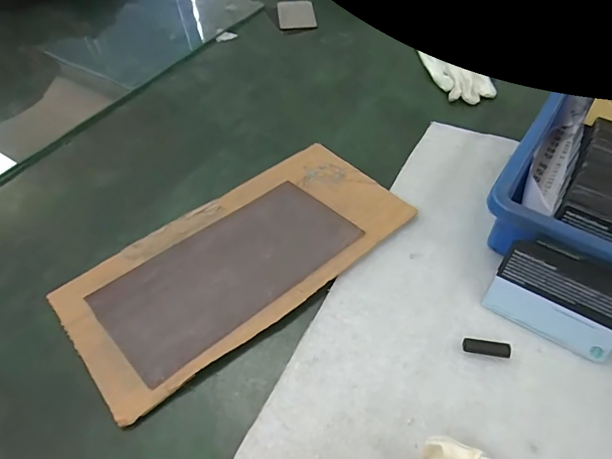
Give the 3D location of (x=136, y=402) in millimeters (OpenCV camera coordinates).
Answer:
(-111, 114, 273)

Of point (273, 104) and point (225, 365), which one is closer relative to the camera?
point (225, 365)

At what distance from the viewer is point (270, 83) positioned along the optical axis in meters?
0.511

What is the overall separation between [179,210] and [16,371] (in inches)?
6.77

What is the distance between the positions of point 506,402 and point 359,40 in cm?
49.6

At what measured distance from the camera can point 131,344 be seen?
29.6cm

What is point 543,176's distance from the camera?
394mm

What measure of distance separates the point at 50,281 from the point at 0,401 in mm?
93

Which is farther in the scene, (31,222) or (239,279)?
(31,222)

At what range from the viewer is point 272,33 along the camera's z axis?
0.590m

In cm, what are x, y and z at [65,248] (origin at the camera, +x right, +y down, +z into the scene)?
(-20.4, 1.6, 35.4)

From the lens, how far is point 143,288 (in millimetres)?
326

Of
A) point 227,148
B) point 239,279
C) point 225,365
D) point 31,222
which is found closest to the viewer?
point 225,365

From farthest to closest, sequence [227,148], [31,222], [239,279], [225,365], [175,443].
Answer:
[227,148]
[31,222]
[239,279]
[225,365]
[175,443]

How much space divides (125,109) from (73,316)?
0.839ft

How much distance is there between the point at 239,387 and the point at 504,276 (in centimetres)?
20.7

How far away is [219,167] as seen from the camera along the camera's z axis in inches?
16.86

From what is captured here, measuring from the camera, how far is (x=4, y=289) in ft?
1.087

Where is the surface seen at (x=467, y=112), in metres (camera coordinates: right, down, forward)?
(0.190, -0.137, 0.477)

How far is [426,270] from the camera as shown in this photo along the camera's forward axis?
334mm

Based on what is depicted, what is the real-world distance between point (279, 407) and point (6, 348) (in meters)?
0.201

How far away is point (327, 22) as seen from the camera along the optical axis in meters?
0.612

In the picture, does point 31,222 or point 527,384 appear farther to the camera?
point 31,222
